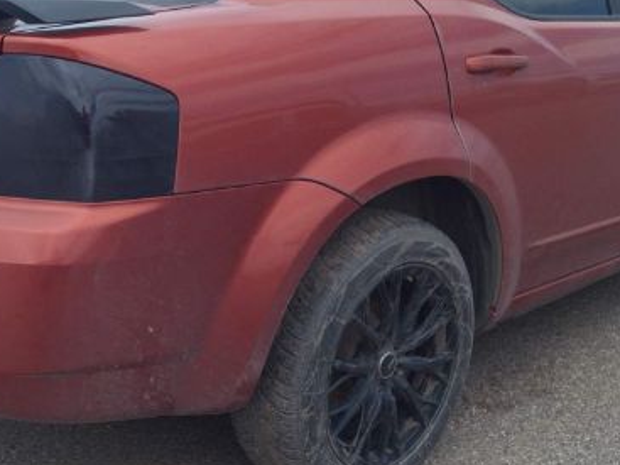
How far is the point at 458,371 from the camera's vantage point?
3.07 meters

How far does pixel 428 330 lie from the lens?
2935 millimetres

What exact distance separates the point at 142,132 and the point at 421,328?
104cm

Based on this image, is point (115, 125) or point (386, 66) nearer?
point (115, 125)

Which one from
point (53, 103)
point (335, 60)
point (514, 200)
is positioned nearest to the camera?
point (53, 103)

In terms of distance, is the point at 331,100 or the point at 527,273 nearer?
the point at 331,100

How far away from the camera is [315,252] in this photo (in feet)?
8.32

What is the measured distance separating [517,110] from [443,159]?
386 mm

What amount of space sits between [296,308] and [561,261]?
117cm

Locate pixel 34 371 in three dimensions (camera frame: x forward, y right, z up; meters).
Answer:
(2.24, -0.55, -0.28)

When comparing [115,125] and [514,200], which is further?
[514,200]

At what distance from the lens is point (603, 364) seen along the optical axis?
379 cm

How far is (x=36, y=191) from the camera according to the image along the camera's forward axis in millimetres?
2205

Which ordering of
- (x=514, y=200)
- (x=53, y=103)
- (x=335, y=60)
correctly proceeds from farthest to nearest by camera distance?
(x=514, y=200) > (x=335, y=60) > (x=53, y=103)

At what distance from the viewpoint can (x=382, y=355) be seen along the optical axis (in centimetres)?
282

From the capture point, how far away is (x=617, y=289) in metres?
4.49

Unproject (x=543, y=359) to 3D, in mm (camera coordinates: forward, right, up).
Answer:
(3819, 770, -419)

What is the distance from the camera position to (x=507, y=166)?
3075 mm

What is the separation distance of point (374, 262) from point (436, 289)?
32 cm

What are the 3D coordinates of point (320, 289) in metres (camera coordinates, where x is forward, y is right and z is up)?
(2.60, 0.02, -0.13)

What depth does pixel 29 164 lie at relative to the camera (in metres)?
2.21

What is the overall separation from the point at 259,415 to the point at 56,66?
95 centimetres

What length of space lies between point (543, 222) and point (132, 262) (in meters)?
1.46
